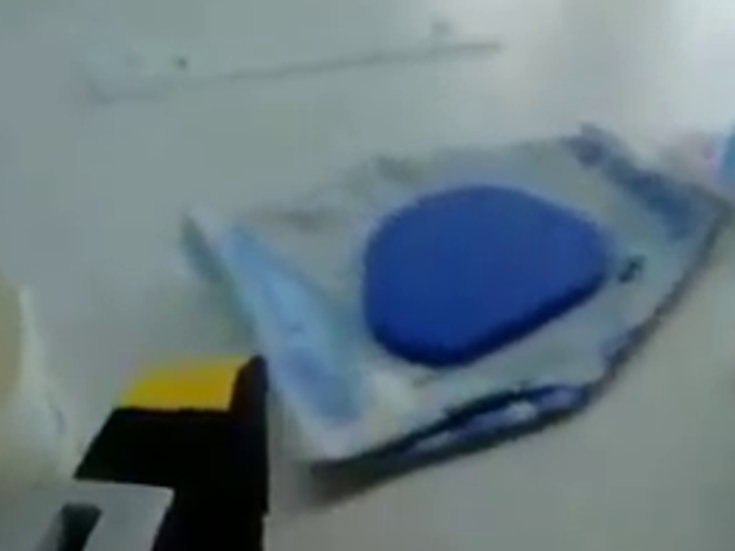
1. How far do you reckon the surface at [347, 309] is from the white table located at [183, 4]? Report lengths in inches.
13.1 inches.
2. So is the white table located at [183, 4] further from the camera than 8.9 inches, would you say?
Yes.
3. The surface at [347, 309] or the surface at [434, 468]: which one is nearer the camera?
The surface at [434, 468].
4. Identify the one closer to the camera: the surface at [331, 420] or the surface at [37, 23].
The surface at [331, 420].
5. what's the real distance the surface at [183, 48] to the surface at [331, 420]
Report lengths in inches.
11.5 inches.
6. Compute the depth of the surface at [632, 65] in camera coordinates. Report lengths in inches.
15.3 inches.
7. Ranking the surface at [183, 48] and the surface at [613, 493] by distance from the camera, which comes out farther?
The surface at [183, 48].
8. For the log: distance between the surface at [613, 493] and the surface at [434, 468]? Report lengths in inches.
2.2 inches.
